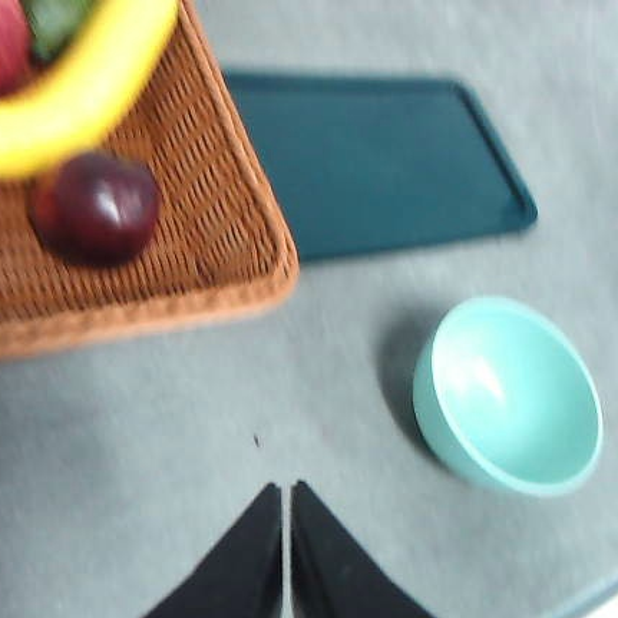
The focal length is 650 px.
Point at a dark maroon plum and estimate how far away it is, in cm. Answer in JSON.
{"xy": [96, 207], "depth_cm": 30.6}
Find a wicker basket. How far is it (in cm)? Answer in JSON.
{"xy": [233, 185], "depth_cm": 36.8}
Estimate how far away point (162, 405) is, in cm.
35.0
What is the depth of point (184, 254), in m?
0.386
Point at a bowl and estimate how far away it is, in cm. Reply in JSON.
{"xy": [511, 393], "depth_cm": 45.3}
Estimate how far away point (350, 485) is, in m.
0.376
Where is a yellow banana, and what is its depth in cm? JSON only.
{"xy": [33, 116], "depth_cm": 33.6}
